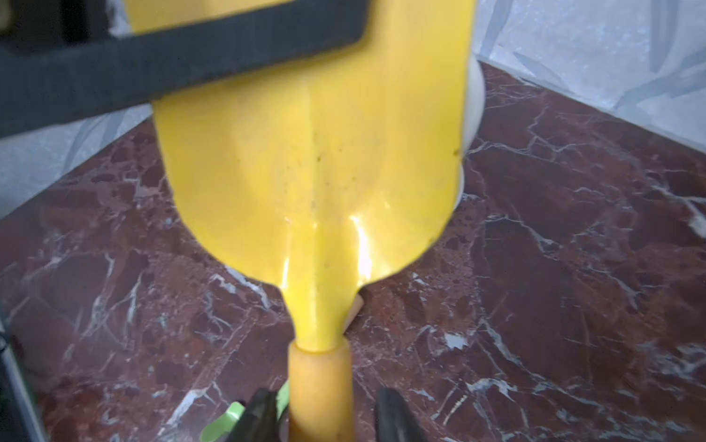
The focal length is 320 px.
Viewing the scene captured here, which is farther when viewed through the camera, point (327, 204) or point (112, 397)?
point (112, 397)

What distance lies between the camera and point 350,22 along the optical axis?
0.066 m

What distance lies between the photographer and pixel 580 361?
1.020 ft

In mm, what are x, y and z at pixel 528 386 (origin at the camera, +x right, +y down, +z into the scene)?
(156, 138, 301)

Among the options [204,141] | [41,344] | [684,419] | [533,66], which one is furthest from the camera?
[533,66]

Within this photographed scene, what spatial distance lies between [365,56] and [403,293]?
0.296m

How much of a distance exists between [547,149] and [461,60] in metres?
0.429

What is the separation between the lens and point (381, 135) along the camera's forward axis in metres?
0.079

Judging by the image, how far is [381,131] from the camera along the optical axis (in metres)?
0.079

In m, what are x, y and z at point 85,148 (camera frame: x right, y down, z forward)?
(-0.464, -0.117, 0.507)

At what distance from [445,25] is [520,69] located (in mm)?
555

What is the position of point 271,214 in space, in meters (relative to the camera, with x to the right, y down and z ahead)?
(-0.022, -0.002, 0.083)

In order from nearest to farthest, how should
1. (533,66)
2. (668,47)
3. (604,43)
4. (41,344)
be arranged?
(41,344) < (668,47) < (604,43) < (533,66)

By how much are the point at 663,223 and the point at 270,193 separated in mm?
463

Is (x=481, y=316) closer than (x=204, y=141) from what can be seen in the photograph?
No

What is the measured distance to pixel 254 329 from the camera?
1.078 ft

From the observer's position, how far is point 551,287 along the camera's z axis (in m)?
0.345

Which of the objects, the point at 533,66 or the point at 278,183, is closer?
the point at 278,183

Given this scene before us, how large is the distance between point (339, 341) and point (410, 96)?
0.061m

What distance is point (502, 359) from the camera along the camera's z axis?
0.312 meters

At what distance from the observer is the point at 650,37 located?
0.418 m

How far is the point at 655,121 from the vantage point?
46.3 centimetres

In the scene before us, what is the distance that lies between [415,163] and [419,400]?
275mm
